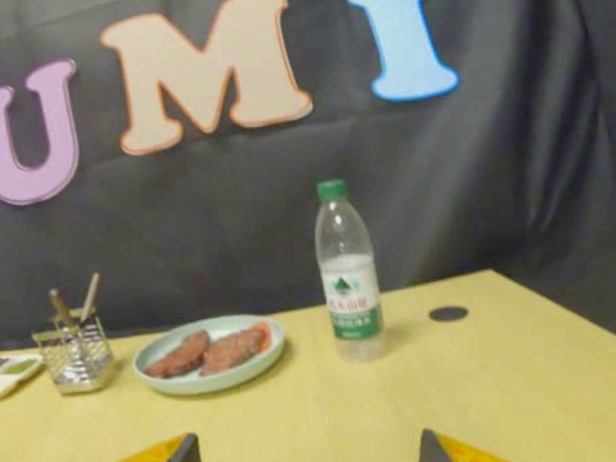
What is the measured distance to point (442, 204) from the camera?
81.3 centimetres

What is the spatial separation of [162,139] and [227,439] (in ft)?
2.200

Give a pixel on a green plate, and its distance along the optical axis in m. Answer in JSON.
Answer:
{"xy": [211, 357], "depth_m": 0.541}

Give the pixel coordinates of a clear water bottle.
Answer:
[347, 273]

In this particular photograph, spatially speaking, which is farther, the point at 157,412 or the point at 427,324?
the point at 427,324

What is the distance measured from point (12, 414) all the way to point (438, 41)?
106.3cm

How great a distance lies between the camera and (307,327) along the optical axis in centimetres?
63.3

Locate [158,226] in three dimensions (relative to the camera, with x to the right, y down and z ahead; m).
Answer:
(-0.300, -0.015, 0.858)

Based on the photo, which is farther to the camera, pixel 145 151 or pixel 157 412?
pixel 145 151

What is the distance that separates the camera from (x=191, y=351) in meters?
0.574

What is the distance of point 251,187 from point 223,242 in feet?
0.449

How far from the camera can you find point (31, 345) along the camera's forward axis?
86.2cm

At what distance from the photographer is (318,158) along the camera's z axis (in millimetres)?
850

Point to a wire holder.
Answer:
[73, 353]

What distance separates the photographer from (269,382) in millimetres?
488

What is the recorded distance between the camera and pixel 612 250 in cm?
77.3

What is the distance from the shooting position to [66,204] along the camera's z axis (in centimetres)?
84.4

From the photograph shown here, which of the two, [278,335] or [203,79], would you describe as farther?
[203,79]

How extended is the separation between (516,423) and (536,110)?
72.6 centimetres

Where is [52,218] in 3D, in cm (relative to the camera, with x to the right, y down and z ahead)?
(-55.1, -4.4, 84.5)
